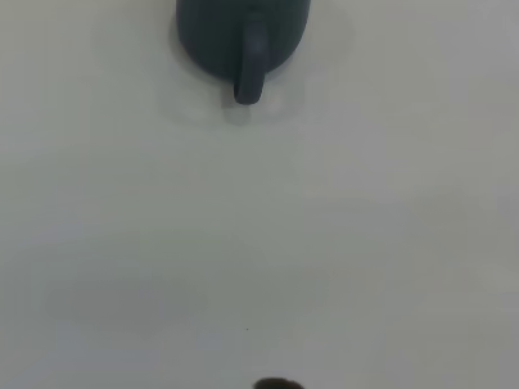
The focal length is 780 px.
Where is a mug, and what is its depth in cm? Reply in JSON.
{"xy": [243, 1], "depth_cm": 49.2}
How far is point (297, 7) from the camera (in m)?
0.516
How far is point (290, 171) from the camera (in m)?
0.544
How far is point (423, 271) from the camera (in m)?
0.511
